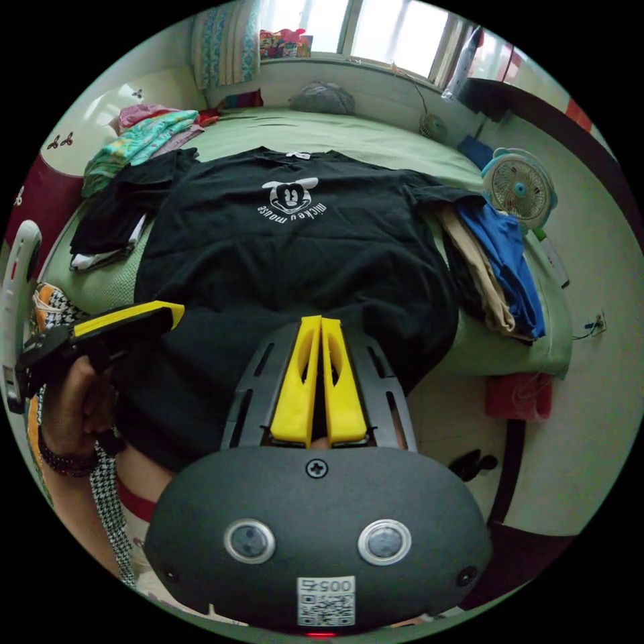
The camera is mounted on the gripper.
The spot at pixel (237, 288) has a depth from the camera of 9.4 inches.
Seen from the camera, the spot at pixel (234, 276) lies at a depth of 9.5 inches.
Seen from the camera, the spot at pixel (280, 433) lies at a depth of 2.3 inches.
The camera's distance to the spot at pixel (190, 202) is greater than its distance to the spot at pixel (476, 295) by 1.8 inches.
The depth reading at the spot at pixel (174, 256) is 9.9 inches.
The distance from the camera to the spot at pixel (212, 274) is 9.5 inches.
